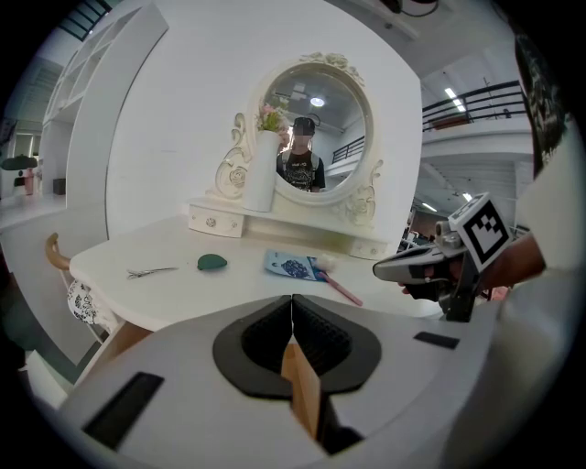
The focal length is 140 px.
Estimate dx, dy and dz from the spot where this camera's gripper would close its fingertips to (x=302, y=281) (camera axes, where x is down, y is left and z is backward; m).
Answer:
(0.049, -0.014, -0.156)

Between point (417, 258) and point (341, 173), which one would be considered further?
point (341, 173)

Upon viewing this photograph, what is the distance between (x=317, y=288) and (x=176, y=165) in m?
0.64

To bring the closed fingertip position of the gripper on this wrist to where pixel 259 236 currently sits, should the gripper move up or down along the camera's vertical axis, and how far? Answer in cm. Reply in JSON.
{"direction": "up", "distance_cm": 3.3}

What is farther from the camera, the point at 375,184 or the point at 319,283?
the point at 375,184

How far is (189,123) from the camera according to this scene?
377 mm

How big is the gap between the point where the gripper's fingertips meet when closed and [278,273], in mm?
165

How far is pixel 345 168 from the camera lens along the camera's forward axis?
0.53m

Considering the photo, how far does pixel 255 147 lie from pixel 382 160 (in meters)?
0.53

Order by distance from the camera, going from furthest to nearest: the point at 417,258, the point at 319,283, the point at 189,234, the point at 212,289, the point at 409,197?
the point at 409,197 → the point at 189,234 → the point at 319,283 → the point at 212,289 → the point at 417,258

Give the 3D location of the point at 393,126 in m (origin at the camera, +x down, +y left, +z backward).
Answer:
(-0.506, -0.494, -0.482)

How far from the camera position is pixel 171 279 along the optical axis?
168mm

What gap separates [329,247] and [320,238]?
0.177 feet

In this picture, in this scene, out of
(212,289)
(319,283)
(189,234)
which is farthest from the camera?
(189,234)

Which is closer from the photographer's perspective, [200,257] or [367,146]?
[200,257]

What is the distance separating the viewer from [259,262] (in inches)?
11.71

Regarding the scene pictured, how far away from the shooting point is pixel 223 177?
0.44 metres

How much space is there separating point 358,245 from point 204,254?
47.7 centimetres

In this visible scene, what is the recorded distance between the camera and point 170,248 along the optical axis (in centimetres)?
24.1

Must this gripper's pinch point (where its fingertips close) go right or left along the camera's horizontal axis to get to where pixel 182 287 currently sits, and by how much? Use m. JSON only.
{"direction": "left", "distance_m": 0.169}

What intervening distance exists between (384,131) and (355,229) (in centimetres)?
48.3

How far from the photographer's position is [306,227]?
53.5 centimetres

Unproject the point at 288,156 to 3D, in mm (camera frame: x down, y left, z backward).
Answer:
(-284, 10, -486)

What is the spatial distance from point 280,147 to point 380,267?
42.8 cm

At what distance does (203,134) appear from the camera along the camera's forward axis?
0.40 metres

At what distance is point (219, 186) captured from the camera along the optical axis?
447 millimetres

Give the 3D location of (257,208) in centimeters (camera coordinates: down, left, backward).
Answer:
(-6.7, 9.9, -39.7)
